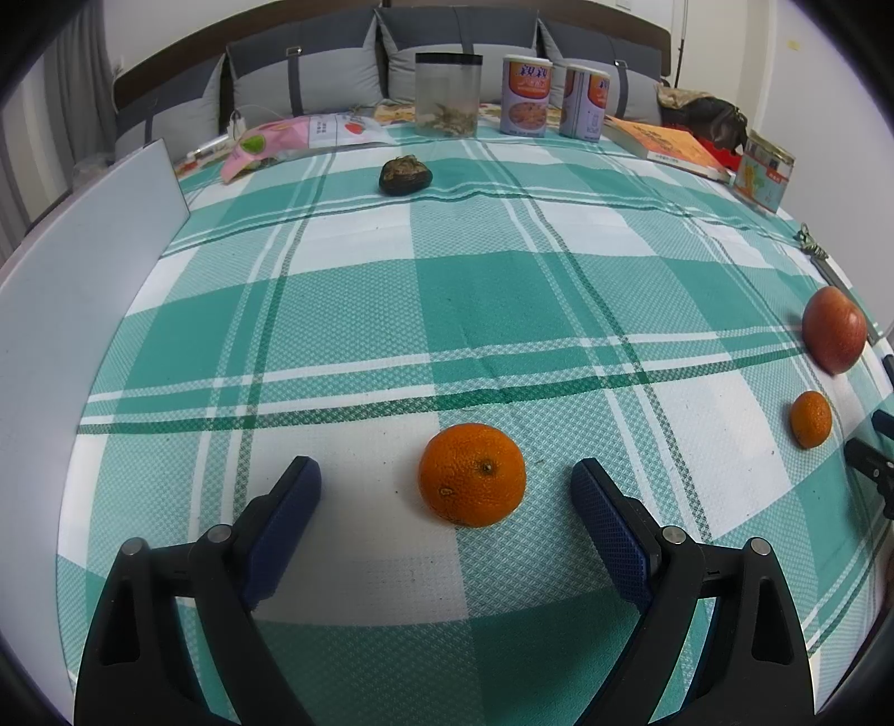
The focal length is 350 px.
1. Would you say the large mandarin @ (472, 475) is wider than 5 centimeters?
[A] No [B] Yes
[A]
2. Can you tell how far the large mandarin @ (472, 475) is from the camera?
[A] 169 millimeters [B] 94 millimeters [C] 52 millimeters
[B]
